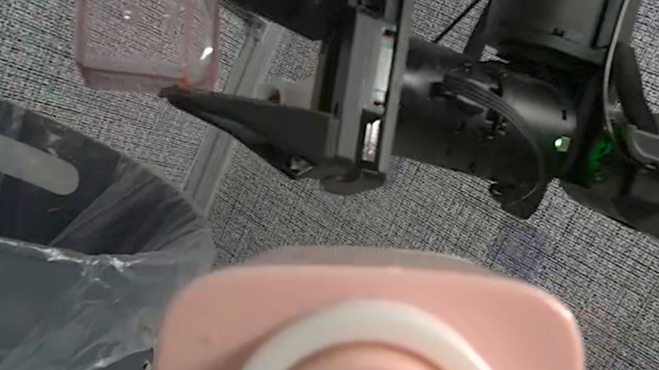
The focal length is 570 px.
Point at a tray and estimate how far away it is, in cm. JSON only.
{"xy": [143, 20], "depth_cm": 23.2}
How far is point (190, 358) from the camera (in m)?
0.071
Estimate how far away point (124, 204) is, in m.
0.381
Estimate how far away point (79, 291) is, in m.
0.226
